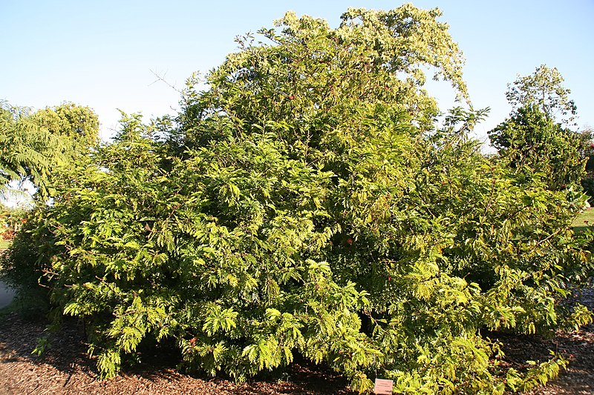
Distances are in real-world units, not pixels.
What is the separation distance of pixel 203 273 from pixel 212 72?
3267 millimetres

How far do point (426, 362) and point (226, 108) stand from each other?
3855 mm

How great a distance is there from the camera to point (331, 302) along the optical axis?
4180mm

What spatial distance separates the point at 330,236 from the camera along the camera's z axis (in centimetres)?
464

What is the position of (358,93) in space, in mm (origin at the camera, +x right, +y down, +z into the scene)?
(889, -1520, 6168)

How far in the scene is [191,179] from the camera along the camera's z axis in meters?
4.77

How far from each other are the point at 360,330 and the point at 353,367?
1.23 m

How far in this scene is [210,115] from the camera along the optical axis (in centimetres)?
572

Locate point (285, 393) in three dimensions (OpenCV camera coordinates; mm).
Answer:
(-141, 2403, 5188)

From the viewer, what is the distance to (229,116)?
18.2 feet

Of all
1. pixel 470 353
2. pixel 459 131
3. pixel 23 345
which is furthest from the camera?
pixel 23 345

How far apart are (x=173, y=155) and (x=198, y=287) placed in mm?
2257

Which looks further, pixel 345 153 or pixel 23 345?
pixel 23 345

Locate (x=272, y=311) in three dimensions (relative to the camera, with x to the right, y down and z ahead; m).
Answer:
(-0.25, 1.13, 4.21)

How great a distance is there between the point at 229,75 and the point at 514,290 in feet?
15.5

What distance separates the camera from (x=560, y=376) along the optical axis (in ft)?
17.8

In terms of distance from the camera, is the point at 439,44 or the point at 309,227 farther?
the point at 439,44

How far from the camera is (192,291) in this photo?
496cm

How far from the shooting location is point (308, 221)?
4.30 metres

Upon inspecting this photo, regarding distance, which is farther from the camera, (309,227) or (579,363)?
(579,363)

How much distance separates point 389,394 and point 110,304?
379 centimetres

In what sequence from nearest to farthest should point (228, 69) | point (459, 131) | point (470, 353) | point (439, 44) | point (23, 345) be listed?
point (470, 353) < point (459, 131) < point (228, 69) < point (23, 345) < point (439, 44)

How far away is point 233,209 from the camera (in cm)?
441
